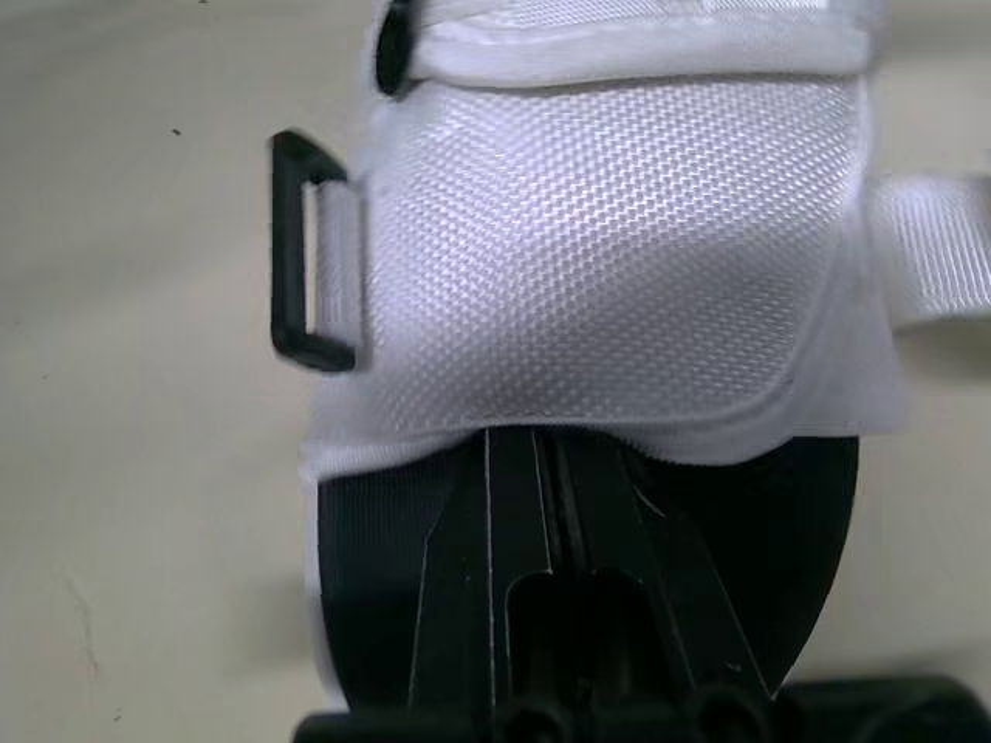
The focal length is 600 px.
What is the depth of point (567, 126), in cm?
8.4
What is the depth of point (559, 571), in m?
0.06
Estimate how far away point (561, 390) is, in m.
0.08
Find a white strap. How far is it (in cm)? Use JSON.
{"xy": [931, 217], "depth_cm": 9.9}
